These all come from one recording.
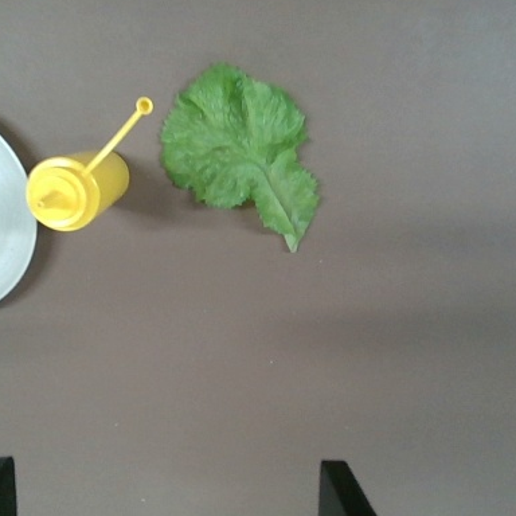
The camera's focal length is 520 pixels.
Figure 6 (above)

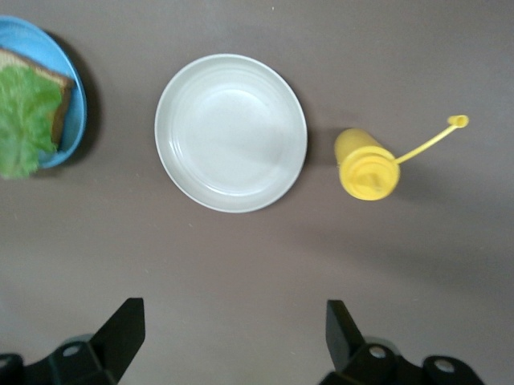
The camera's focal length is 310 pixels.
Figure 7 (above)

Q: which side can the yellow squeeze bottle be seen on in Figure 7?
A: right
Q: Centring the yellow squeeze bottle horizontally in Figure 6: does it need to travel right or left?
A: right
